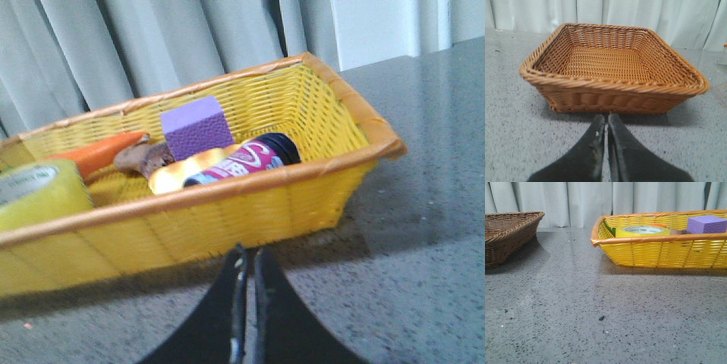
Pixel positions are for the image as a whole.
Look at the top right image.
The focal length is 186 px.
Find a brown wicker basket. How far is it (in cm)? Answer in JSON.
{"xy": [613, 81], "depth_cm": 21.7}
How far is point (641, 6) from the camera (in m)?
0.58
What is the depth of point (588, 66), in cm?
38.5
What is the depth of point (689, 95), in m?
0.22
